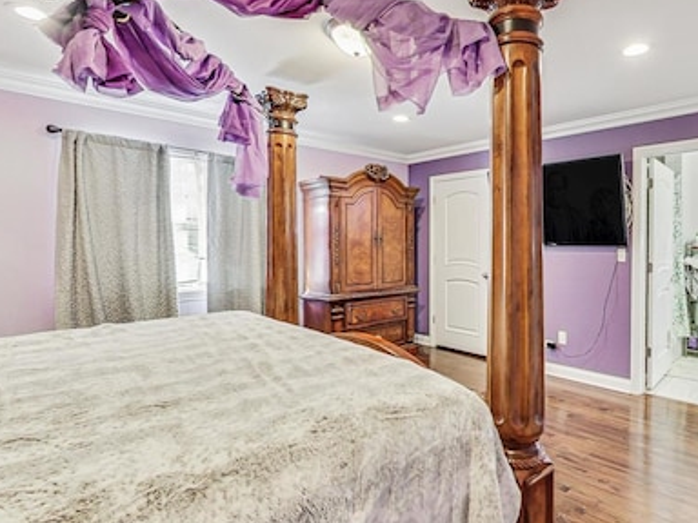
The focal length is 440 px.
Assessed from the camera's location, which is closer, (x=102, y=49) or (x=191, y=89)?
(x=102, y=49)

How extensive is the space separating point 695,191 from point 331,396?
16.5 feet

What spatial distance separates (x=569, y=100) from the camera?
9.70 feet

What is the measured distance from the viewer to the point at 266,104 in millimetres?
2858

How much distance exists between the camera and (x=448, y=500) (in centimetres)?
116

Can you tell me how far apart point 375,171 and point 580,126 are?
1.89 metres

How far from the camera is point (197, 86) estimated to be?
2.10m

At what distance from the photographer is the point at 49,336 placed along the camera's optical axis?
7.42 ft

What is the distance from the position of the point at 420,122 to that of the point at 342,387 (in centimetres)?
302

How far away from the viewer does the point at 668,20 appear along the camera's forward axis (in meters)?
1.79

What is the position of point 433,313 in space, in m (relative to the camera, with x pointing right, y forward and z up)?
(1.03, 5.06, -0.60)

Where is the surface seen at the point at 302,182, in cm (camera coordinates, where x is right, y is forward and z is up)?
(-36, 432, 74)

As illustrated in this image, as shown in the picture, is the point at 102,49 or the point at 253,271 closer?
the point at 102,49

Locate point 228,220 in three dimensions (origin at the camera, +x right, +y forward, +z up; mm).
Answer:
(-899, 3859, 331)

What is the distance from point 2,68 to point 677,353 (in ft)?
18.8

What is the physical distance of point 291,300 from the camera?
9.32ft

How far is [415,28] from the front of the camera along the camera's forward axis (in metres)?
1.40

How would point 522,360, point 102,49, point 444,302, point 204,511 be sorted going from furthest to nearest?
point 444,302
point 102,49
point 522,360
point 204,511

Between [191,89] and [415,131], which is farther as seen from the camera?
[415,131]

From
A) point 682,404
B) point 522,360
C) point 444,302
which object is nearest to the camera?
point 522,360

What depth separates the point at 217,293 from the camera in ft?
12.5

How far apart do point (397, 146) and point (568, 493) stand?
12.1 feet

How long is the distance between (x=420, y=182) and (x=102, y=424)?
4.40 m
